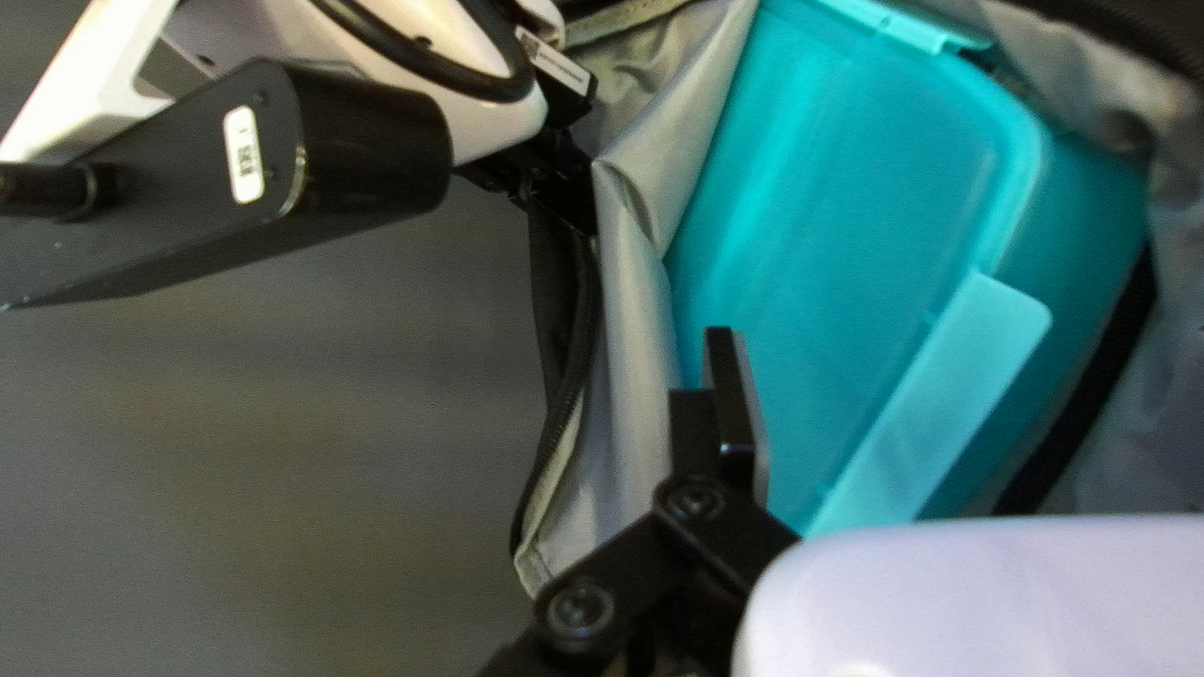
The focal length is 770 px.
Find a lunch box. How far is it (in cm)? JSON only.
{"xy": [865, 197], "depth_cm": 24.1}
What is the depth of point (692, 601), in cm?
10.2
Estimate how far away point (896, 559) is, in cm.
7.6
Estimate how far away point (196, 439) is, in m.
0.58
